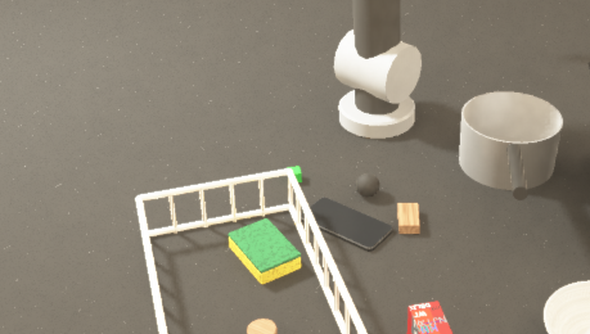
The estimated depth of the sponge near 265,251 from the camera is 122 cm.
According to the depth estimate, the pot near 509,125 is 148 cm from the camera.
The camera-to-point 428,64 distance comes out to 174 cm.
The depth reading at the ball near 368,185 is 134 cm.
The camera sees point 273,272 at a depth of 120 cm.
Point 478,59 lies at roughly 175 cm from the camera.
